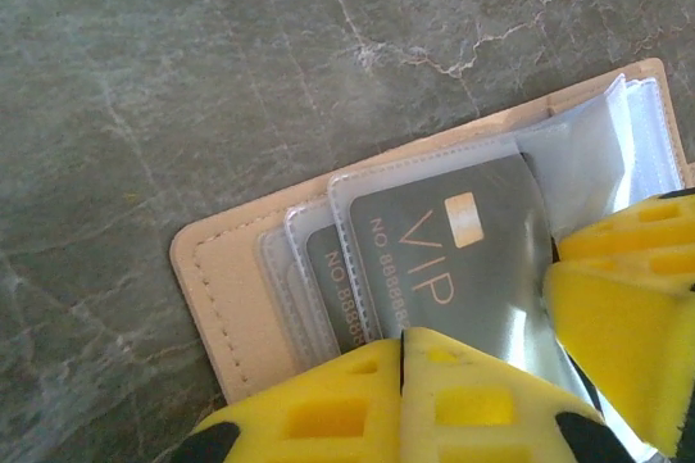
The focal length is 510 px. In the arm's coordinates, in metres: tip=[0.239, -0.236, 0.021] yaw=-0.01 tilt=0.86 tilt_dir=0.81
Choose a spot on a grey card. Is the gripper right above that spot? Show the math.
Grey card: pixel (323, 246)
Going straight down, the gripper lands at: (373, 347)
Error right in the image ≈ -0.014 m
Error up in the image ≈ 0.021 m
Image right, in the arm's axes = (cos(yaw), sin(yaw)) = (cos(-0.01), sin(-0.01)) = (1.000, -0.010)
Image up, in the arm's axes = (-sin(yaw), cos(yaw)) = (0.010, 1.000)
Move = error right * image right + error up * image up = -0.014 * (1.000, -0.010) + 0.021 * (0.010, 1.000) = (-0.014, 0.021) m
New position = tip + move = (0.239, -0.236) + (-0.014, 0.021) = (0.225, -0.215) m
Length of the move = sqrt((-0.014)^2 + 0.021^2) = 0.025 m
Lined up (within 0.02 m)? 0.025 >= 0.02, so no
